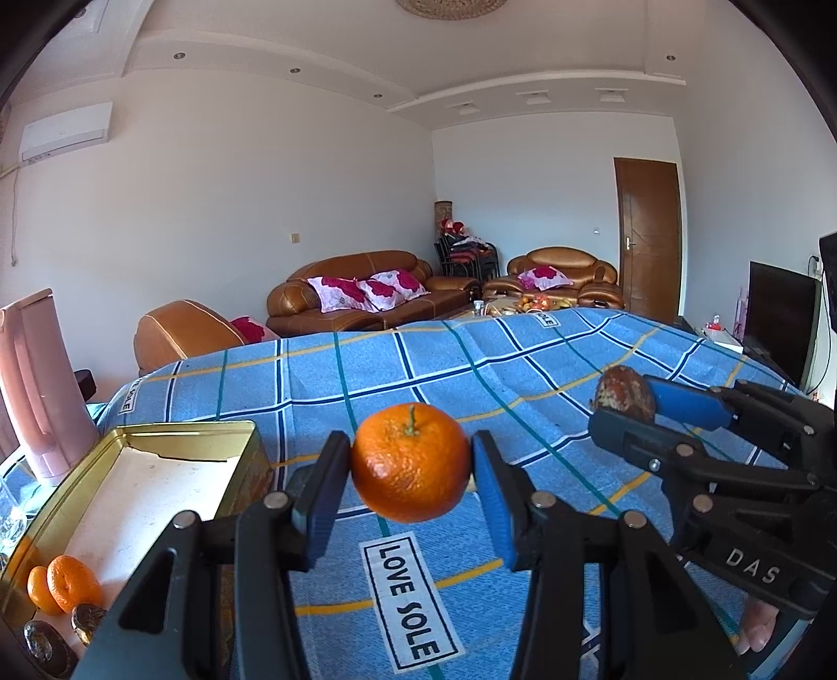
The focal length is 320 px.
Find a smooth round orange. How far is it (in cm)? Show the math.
Position in the image: (411, 452)
Edges: (351, 468), (470, 457)
Size in pixels = sqrt((470 - 351)^2 + (468 - 457)^2) = 120 px
True size ≈ 4.2 cm
Depth = focal length * true size / size in pixels = 320 * 4.2 / 120 = 11.2 cm
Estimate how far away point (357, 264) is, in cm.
297.3
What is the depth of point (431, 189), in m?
4.148
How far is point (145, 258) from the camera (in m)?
1.609
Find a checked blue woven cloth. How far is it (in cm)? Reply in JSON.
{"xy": [510, 376], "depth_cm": 37.1}
